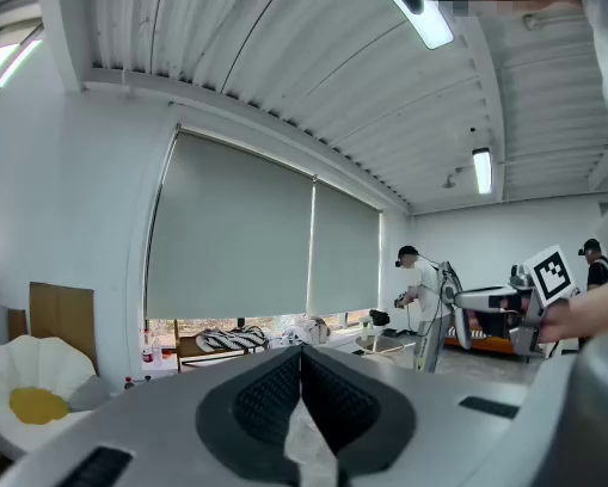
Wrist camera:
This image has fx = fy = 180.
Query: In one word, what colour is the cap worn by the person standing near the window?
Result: Black
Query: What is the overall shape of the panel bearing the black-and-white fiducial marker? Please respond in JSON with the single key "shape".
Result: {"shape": "square"}
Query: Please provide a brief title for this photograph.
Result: Gripper View of a White Workshop
Query: Estimate the camera's range to the surface at (253, 94). Measure in m. Format: JSON
Result: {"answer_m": 1.50}
Query: The blinds near (266, 235) to the surface at (381, 226), how far (m)? Format: JSON
Result: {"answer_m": 2.46}
Query: Which is farther from the spot the photo was taken from, the surface at (256, 327) or the blinds near (266, 235)? Format: JSON
Result: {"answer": "blinds near (266, 235)"}
